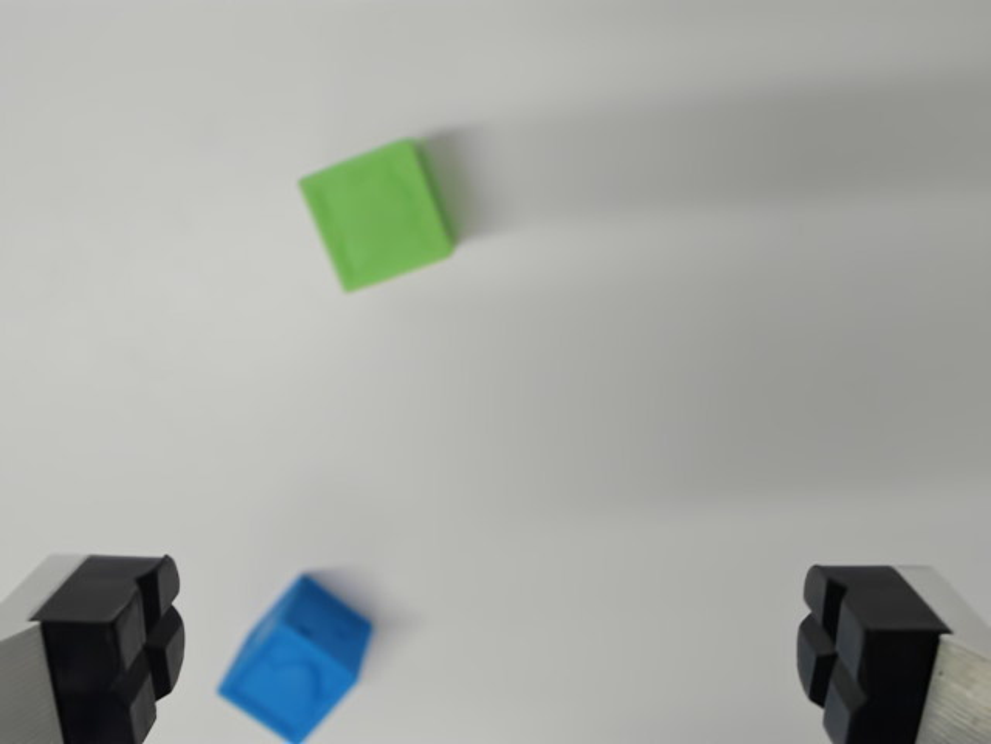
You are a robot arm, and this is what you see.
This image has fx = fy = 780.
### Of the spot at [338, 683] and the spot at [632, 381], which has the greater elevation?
the spot at [338, 683]

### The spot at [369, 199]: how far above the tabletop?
4.9 cm

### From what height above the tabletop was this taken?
41.4 cm

